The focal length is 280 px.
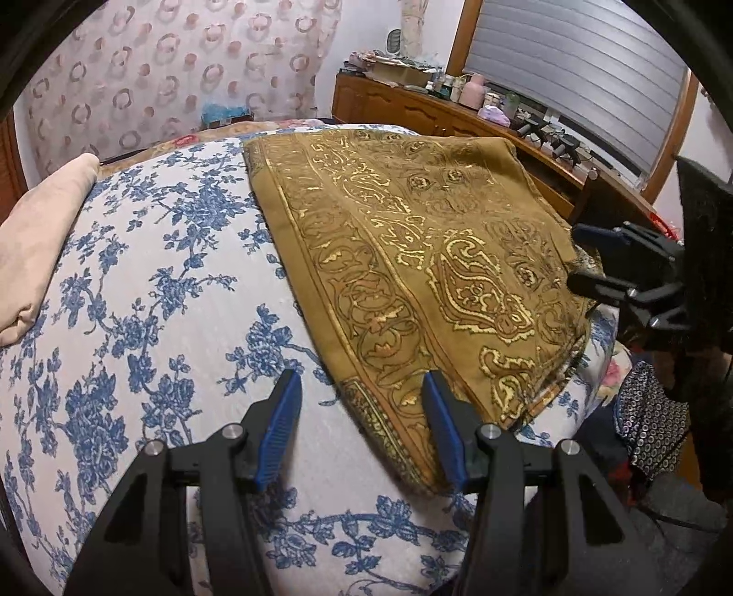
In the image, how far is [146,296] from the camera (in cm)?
14.0

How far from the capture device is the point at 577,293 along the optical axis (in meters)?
0.160

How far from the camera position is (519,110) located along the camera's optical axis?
1.188 m

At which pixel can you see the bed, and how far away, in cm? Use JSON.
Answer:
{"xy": [152, 284], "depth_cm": 14.6}

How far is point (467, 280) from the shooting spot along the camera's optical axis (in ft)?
0.502

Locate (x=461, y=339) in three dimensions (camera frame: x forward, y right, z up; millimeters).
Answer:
(136, 49, -18)

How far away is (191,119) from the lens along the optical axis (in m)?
1.335

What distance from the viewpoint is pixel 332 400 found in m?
0.129

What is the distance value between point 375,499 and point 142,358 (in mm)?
138

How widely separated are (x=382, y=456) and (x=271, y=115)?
7.258 feet

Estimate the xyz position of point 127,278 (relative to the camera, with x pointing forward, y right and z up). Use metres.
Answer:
(0.144, -0.165, 0.018)

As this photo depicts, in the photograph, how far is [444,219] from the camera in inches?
8.54

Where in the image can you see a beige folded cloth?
(41, 246)

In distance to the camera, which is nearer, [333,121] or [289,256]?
[289,256]

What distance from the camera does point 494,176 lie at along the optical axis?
0.279 m

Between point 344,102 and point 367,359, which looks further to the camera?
point 344,102

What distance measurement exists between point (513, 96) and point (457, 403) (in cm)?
172.7

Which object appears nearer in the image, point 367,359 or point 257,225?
point 367,359

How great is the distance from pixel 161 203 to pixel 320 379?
222mm
